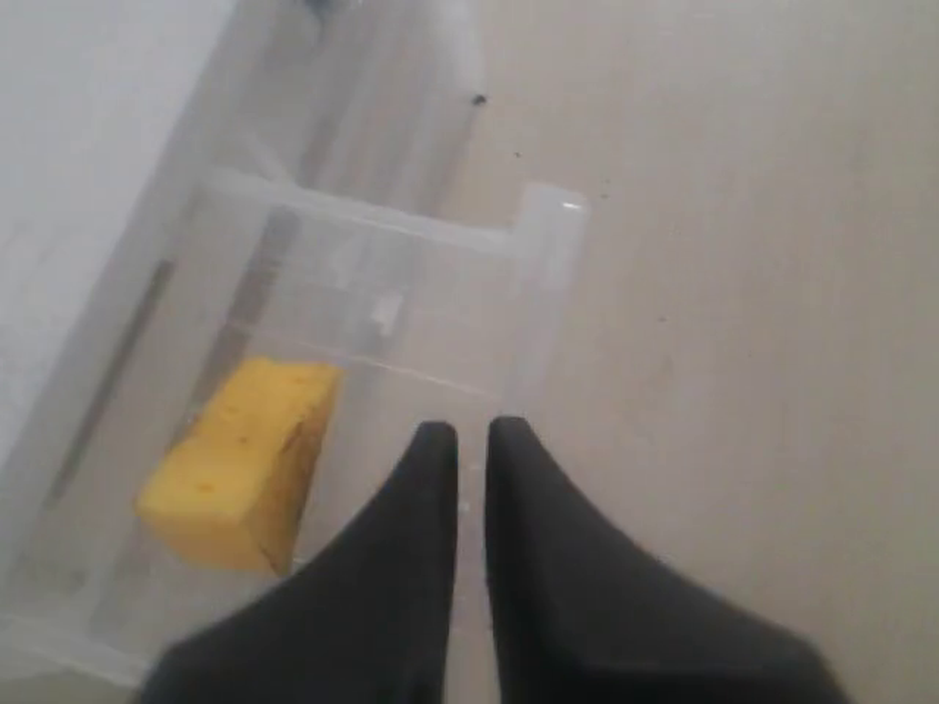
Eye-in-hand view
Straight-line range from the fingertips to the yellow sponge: 10.7 centimetres.
